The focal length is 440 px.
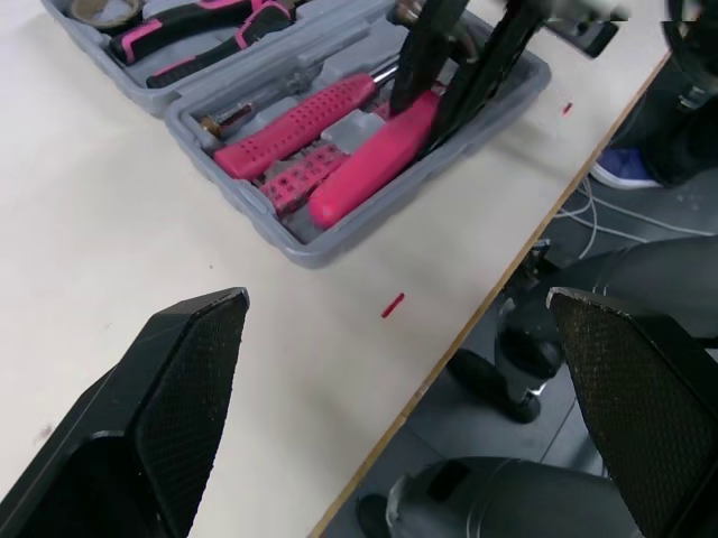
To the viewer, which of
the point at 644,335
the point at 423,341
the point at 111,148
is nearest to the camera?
the point at 644,335

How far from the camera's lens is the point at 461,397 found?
2.957 ft

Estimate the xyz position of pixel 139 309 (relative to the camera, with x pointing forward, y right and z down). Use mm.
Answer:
(194, -98, 18)

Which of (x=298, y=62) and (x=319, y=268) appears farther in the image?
(x=298, y=62)

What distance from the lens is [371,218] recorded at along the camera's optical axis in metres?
0.213

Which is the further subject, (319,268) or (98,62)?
(98,62)

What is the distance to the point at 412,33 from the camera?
21.2cm

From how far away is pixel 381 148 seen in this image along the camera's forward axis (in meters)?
0.224

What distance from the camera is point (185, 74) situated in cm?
24.8

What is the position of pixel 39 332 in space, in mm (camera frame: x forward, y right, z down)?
(184, -137, 27)

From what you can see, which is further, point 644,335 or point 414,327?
point 414,327

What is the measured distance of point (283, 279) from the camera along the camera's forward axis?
209 mm

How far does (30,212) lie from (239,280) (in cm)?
10.7

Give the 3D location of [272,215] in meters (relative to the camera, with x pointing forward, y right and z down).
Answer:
(0.204, -0.042, -0.024)

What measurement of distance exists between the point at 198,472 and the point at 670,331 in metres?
0.081

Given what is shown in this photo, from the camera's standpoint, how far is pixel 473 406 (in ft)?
2.944

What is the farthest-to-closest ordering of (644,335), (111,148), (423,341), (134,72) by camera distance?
1. (134,72)
2. (111,148)
3. (423,341)
4. (644,335)

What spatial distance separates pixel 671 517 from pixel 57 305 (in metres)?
0.219

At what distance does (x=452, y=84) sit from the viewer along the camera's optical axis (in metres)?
0.211

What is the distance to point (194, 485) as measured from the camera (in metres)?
0.070

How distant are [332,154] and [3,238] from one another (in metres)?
0.159

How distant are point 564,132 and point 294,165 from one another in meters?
0.175

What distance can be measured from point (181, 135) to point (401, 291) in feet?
0.445
